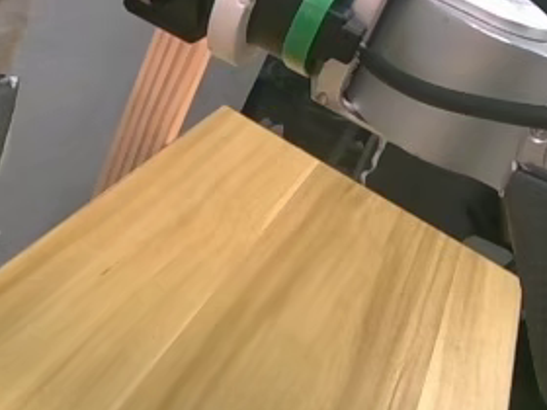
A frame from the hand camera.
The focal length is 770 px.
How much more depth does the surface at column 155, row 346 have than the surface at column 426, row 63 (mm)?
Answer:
Along the optical axis, the surface at column 155, row 346 lies beyond the surface at column 426, row 63 by 242mm.
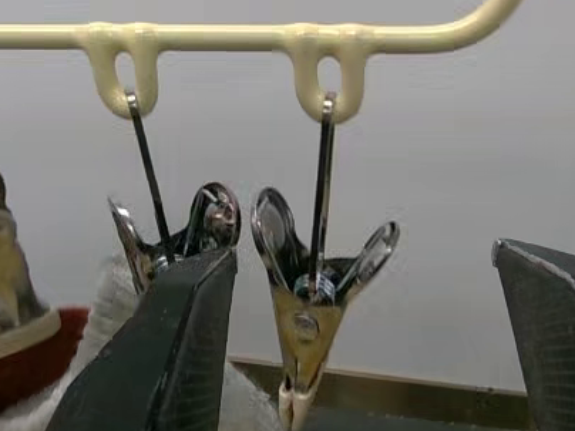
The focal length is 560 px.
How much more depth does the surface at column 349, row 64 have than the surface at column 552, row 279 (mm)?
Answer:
Along the optical axis, the surface at column 349, row 64 lies beyond the surface at column 552, row 279 by 73mm.
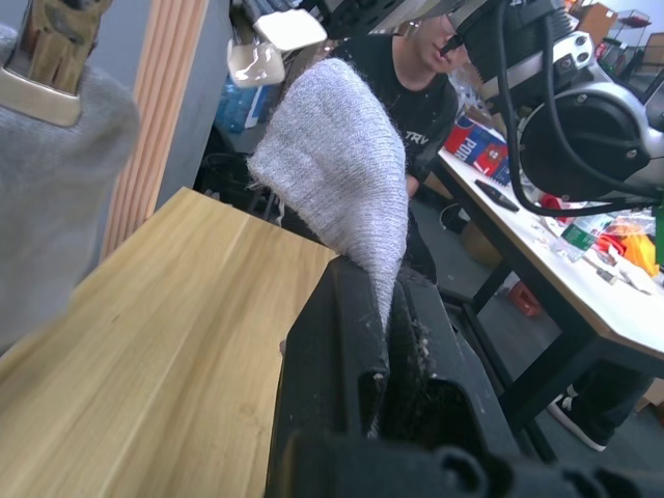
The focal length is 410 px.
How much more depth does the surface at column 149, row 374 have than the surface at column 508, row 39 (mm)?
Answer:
Along the optical axis, the surface at column 149, row 374 lies beyond the surface at column 508, row 39 by 86mm.
